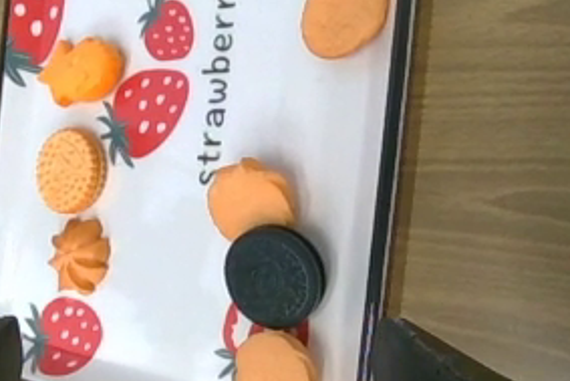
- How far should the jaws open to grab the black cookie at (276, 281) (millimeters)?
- Roughly 44 mm
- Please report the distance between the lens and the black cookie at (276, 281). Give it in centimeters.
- Roughly 34.1 cm
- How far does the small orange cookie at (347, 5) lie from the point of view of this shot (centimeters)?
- Roughly 34.0 cm
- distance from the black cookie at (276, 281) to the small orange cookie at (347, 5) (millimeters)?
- Roughly 123 mm
